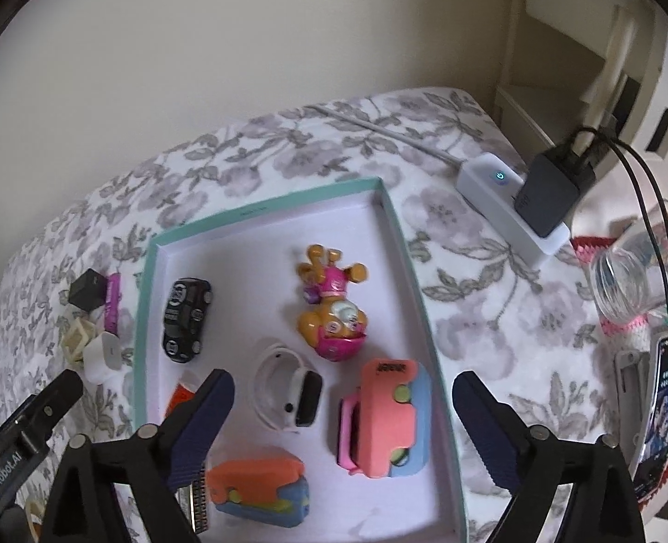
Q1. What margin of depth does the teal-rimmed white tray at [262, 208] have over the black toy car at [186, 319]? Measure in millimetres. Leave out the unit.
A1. 41

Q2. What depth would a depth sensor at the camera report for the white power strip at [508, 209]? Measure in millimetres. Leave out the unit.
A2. 205

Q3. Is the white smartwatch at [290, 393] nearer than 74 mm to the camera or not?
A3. No.

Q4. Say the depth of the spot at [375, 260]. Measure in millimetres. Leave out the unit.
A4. 228

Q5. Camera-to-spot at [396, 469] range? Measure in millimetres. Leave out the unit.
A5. 126

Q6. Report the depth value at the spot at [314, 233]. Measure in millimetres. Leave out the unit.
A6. 249

